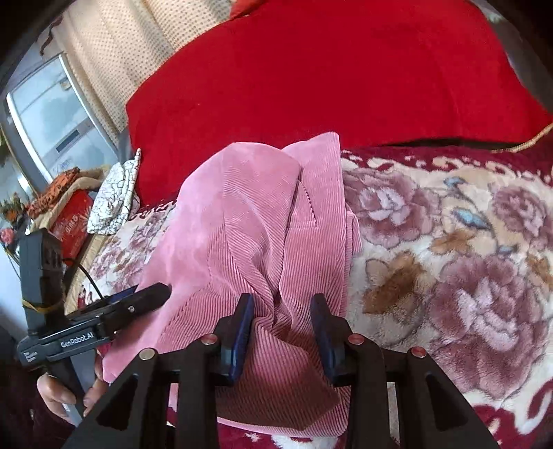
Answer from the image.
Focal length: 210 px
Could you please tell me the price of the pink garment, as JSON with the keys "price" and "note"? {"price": null, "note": "The price can't be told from the photo."}
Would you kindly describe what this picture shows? A black gripper is positioned over a crumpled pink ribbed garment lying on a floral cover, with a large red padded surface behind it.
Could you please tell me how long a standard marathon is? A standard marathon is 42.195 kilometres long.
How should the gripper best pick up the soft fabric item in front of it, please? Pinch a raised fold gently.
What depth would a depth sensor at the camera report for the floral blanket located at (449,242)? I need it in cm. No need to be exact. 16 cm
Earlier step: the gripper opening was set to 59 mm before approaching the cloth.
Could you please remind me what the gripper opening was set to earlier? The gripper opening was set to 59 mm.
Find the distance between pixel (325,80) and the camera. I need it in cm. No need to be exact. 34 cm
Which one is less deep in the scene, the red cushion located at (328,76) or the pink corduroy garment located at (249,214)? the pink corduroy garment
